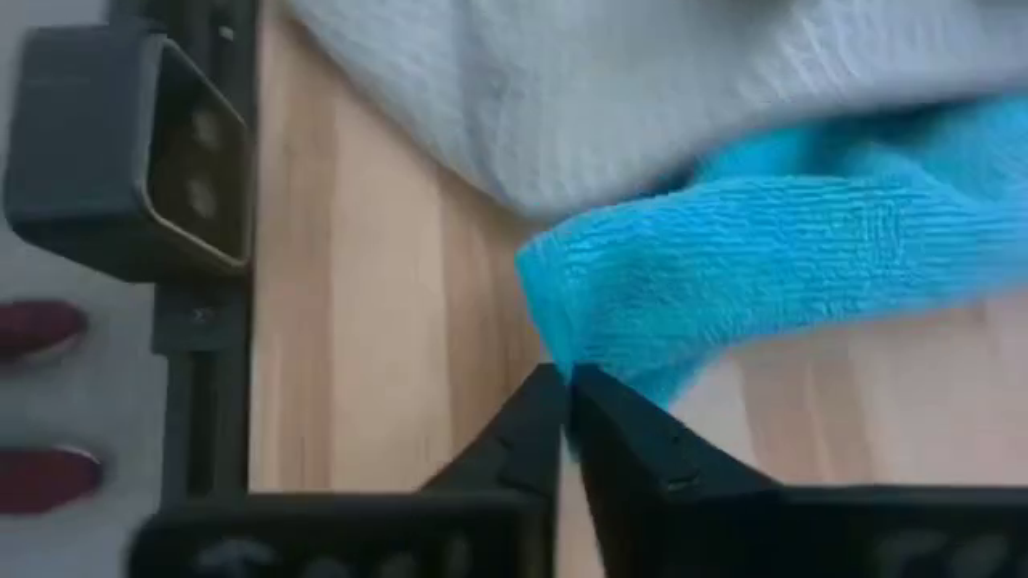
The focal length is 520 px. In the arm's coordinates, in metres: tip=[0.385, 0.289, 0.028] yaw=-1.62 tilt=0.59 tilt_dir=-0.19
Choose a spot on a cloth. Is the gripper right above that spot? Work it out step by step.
Cloth: at (847, 219)
Where the gripper would land: (567, 379)
Error right in the image ≈ 0.064 m
Error up in the image ≈ 0.036 m
Image right, in the arm's axes = (cos(yaw), sin(yaw)) = (cos(-1.62), sin(-1.62)) = (-0.049, -0.999)
Image up, in the arm's axes = (-sin(yaw), cos(yaw)) = (0.999, -0.049)
Move = error right × image right + error up × image up = 0.064 × (-0.049, -0.999) + 0.036 × (0.999, -0.049) = (0.033, -0.066) m
Target = tip + move = (0.385, 0.289) + (0.033, -0.066) = (0.418, 0.223) m
Distance to move = √(0.033² + (-0.066)²) = 0.074 m
Lined up (within 0.02 m)? 0.074 ≥ 0.02, so no
